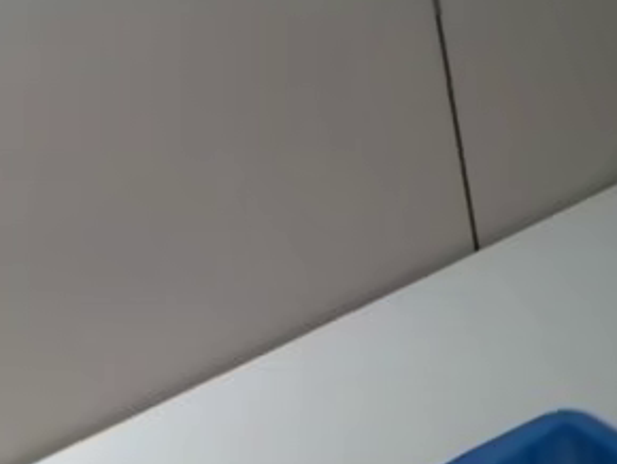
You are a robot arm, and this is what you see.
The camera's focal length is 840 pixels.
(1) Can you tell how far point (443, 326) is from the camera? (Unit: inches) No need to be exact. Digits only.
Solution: 23
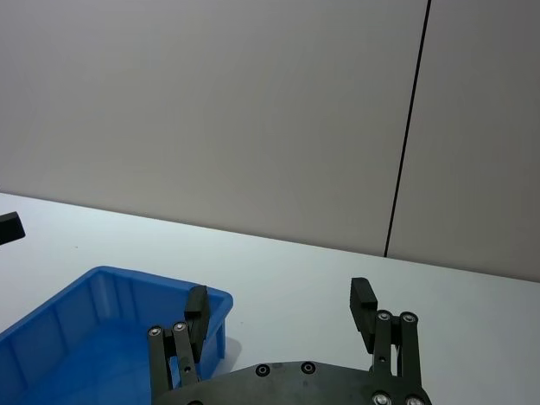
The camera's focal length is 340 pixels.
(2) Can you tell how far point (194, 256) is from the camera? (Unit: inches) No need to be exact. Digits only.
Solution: 22
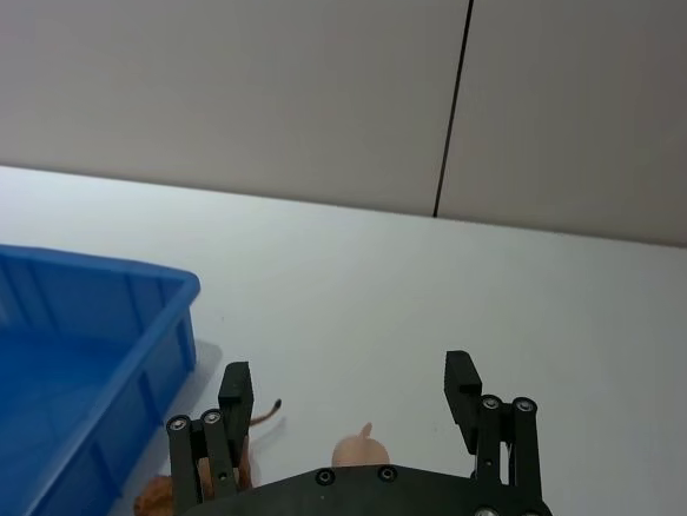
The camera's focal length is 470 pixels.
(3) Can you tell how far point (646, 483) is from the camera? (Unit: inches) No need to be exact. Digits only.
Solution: 11
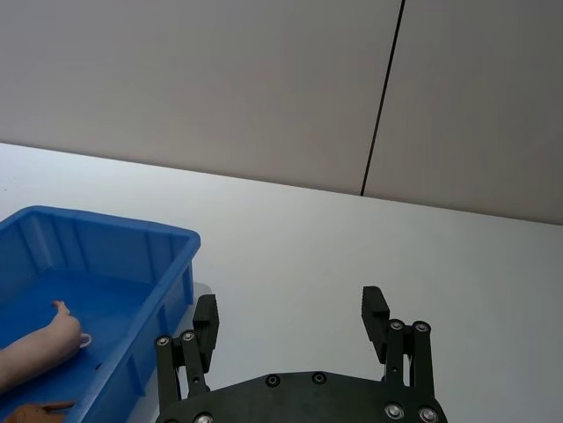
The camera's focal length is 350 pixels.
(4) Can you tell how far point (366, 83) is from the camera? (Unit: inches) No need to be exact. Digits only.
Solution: 18
